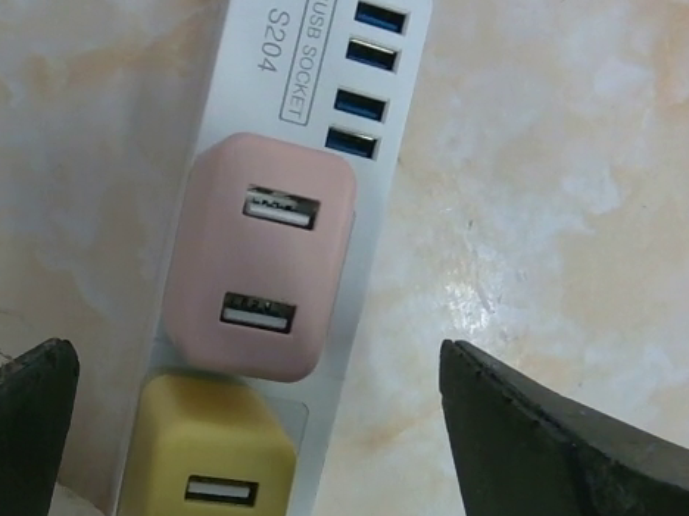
Input: From this photo, how wide is the plug near (270, 188)? No need to be exact.
Output: 3 centimetres.
Input: When you look at this photo, can you tell me which of the two, the plug near (270, 188) or the white power strip near (330, 3), is positioned farther away from the camera that took it?
Output: The white power strip.
Input: How much is the distance from the white power strip near (330, 3) to the plug near (270, 188)? No need to be exact.
Output: 7 centimetres.
